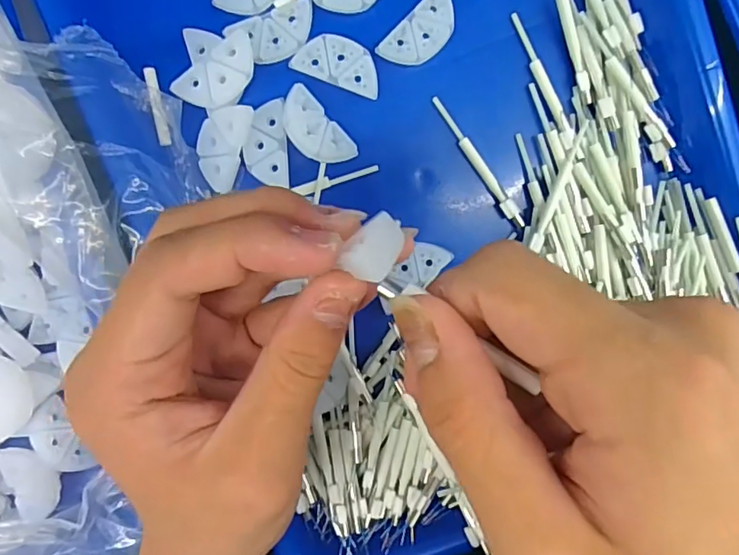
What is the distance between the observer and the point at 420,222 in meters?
0.260

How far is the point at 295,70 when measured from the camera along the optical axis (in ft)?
0.781

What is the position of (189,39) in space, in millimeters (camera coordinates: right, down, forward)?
(-78, -103, 235)

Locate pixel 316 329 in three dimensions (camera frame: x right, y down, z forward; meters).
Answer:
(-0.014, 0.014, 0.146)

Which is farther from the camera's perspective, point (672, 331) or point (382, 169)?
point (382, 169)

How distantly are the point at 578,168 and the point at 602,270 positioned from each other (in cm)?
4.7

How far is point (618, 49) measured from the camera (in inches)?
9.14

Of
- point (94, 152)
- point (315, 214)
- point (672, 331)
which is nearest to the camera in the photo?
point (672, 331)

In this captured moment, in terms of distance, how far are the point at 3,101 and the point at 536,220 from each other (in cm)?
21.2

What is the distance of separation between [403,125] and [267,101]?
61 mm

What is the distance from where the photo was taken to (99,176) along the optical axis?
220 mm

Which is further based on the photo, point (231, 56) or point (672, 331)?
point (231, 56)

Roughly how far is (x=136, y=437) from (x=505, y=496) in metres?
0.097

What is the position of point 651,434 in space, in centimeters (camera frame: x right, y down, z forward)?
(5.4, 3.0, 10.4)

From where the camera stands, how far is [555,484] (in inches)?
4.79

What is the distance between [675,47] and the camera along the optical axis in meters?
0.232

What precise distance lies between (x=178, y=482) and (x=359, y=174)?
0.151 metres

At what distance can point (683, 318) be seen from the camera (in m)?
0.119

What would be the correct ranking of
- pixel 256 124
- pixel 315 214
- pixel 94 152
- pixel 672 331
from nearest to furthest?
pixel 672 331 → pixel 315 214 → pixel 94 152 → pixel 256 124

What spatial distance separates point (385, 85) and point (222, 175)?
0.082 metres

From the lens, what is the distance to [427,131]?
0.248 m

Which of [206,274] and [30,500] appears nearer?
[206,274]

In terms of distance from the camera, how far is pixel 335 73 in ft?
0.782
